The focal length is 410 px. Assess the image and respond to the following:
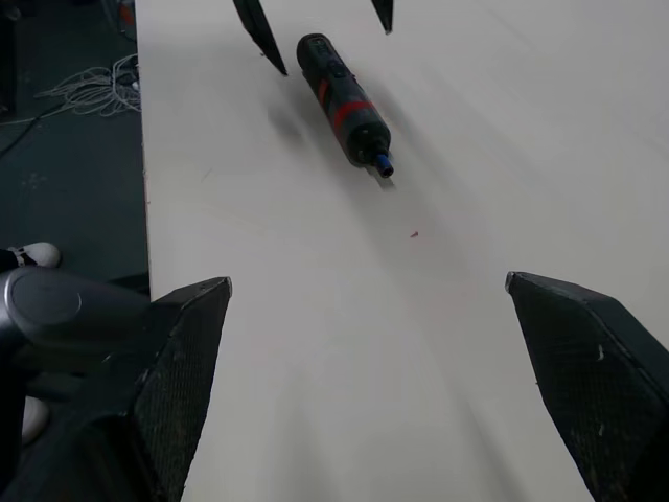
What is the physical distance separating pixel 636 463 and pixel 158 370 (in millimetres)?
73

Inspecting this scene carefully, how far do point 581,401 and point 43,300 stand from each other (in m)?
0.433

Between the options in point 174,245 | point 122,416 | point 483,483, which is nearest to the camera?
point 122,416

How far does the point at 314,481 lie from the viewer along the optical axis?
0.178 m

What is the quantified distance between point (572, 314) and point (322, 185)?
0.222 metres

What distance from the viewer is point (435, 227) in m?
0.265

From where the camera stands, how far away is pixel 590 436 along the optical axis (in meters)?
0.070

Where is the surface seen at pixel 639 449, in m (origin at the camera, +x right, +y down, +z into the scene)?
(0.046, 0.029, 0.060)

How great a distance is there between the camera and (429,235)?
261mm

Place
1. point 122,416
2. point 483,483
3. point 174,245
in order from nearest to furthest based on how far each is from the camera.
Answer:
point 122,416 → point 483,483 → point 174,245

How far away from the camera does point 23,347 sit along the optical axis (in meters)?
0.357

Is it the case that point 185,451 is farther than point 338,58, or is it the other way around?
point 338,58

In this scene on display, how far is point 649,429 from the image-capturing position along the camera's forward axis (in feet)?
0.191

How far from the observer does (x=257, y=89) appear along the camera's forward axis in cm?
34.2

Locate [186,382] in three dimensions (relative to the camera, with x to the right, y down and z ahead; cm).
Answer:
(-2.5, 2.3, 7.2)

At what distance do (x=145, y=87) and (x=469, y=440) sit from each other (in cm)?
35.0

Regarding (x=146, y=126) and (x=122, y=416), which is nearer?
(x=122, y=416)

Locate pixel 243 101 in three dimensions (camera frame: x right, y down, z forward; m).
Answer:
(-0.069, -0.121, 0.332)

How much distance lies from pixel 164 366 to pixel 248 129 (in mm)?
277

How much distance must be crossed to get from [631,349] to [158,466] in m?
0.074

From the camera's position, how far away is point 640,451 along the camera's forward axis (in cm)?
6.0

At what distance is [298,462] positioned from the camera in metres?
0.183
